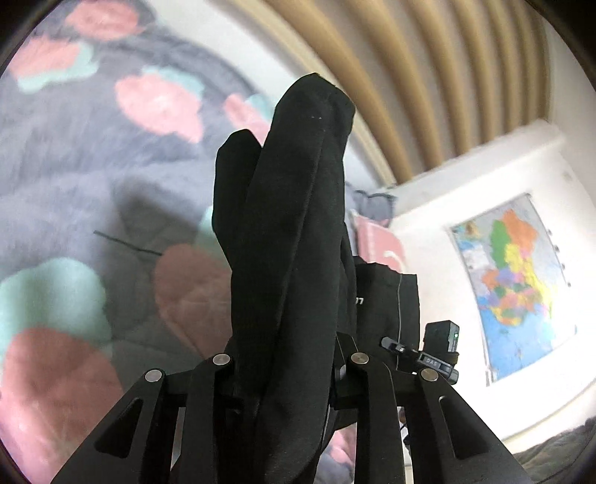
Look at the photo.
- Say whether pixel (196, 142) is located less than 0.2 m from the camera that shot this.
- no
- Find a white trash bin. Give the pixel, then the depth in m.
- I don't see a white trash bin.
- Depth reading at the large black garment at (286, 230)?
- The large black garment at (286, 230) sits about 0.091 m away.
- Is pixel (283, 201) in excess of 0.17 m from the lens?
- no
